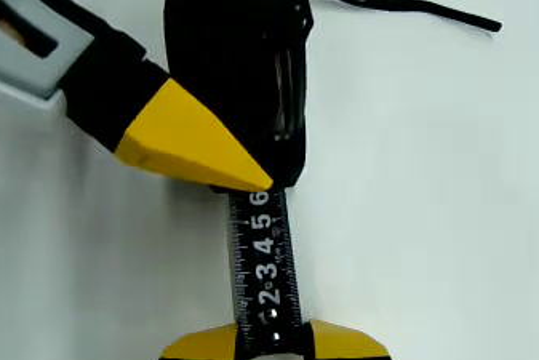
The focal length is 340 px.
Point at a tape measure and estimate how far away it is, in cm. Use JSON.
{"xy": [264, 285], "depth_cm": 11.9}
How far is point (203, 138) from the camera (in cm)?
9.3
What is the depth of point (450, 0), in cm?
20.0
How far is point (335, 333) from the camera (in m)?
0.094
